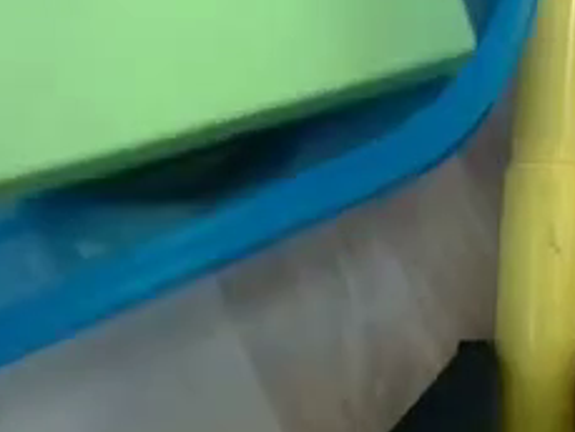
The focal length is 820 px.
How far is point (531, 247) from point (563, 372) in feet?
0.05

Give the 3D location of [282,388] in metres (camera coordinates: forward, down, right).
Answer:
(0.116, 0.024, 0.000)

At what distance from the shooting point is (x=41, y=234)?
0.12 metres

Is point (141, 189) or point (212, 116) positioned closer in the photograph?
point (212, 116)

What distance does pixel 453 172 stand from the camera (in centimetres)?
11.2

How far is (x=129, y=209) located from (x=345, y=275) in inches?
1.19

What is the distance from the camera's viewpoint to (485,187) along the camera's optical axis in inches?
4.34

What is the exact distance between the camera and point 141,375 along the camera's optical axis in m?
0.12

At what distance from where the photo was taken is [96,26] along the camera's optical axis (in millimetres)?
95

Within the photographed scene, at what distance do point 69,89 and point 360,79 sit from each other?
0.03m

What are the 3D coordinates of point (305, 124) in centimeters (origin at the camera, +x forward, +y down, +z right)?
(10.9, -1.2, 0.3)

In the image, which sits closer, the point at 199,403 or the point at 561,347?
the point at 561,347

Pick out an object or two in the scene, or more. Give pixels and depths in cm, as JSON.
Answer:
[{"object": "yellow pencil", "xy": [551, 154], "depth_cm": 10.3}]

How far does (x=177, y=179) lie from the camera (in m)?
0.11

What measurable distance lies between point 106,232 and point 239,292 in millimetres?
19

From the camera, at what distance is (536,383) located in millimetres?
96

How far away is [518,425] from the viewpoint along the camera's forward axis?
9.7 cm
